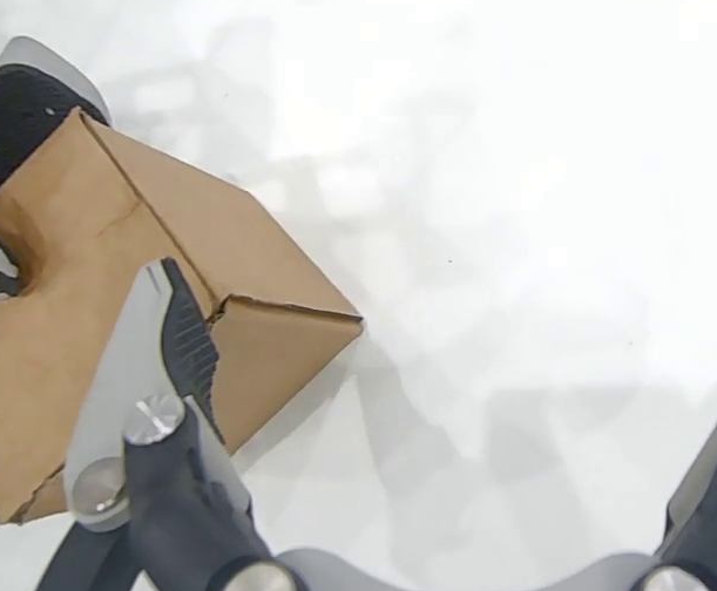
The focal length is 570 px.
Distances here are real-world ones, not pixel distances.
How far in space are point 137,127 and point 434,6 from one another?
14.7cm

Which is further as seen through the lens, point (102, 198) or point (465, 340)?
point (465, 340)

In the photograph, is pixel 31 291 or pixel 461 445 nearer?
pixel 31 291

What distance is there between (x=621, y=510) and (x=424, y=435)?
71 mm

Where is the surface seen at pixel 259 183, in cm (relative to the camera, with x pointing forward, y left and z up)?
(24.8, 4.3, 4.7)

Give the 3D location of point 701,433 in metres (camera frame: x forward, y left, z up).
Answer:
(0.168, -0.107, -0.046)

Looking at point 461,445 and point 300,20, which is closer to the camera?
point 461,445

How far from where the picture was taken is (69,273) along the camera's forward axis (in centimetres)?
17.1

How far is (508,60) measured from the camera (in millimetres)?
208

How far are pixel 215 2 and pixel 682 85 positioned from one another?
215 millimetres

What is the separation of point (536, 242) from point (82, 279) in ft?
0.453

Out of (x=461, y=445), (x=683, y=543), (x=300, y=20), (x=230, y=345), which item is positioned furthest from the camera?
(x=300, y=20)

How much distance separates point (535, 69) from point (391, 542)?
0.593ft

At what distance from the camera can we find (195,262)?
0.516ft

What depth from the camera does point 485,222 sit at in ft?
0.674

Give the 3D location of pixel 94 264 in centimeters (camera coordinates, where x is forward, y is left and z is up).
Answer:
(16.8, 7.0, 0.9)

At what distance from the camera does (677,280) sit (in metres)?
0.175

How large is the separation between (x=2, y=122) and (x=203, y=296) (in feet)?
0.312

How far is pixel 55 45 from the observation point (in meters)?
0.308

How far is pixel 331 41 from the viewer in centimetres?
24.2

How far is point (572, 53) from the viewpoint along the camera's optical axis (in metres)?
0.197

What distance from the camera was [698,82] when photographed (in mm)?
176

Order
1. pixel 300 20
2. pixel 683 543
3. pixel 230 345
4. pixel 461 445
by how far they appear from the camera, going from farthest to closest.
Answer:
pixel 300 20 > pixel 461 445 > pixel 230 345 > pixel 683 543
